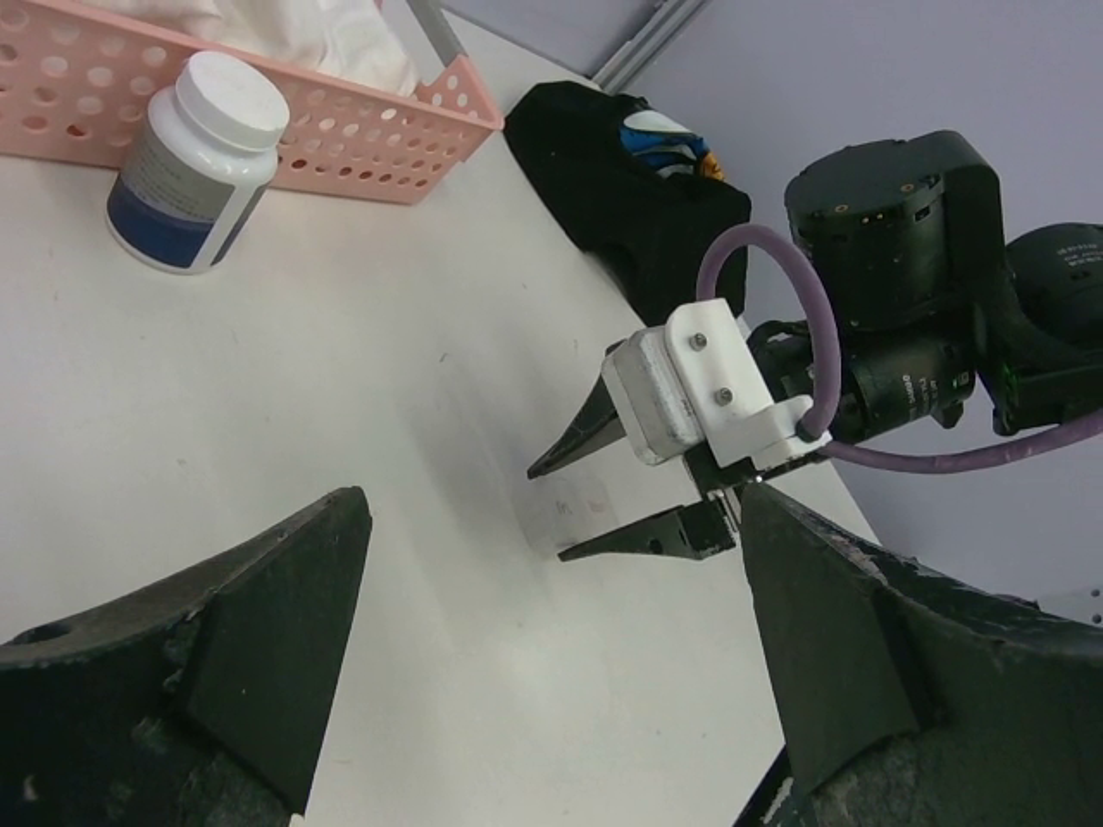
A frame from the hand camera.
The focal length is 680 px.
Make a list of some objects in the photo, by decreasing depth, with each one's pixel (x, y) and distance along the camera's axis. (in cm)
1. black cloth: [654, 231], 58.3 cm
2. white cloth: [350, 40], 37.2 cm
3. white pill bottle: [205, 155], 25.7 cm
4. pink plastic basket: [78, 81], 25.5 cm

